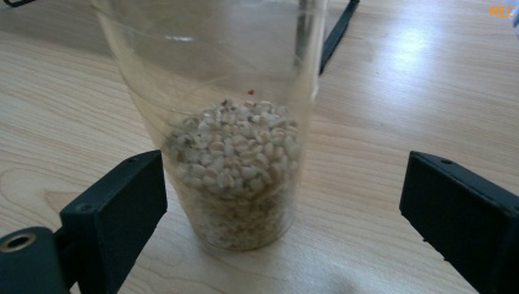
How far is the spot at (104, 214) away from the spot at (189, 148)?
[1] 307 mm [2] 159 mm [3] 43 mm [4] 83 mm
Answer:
3
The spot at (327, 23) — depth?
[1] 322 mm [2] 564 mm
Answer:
1
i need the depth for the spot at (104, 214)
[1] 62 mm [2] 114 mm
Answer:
1
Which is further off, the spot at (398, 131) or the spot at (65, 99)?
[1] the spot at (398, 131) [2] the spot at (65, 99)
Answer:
2
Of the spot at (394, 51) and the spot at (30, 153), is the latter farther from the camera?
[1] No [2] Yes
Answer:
1
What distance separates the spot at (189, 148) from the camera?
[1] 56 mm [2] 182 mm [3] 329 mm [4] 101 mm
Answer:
4
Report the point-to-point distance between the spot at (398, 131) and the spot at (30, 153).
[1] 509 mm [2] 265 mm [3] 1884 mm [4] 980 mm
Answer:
2
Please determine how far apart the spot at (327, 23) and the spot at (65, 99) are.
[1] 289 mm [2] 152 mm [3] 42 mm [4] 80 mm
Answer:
1
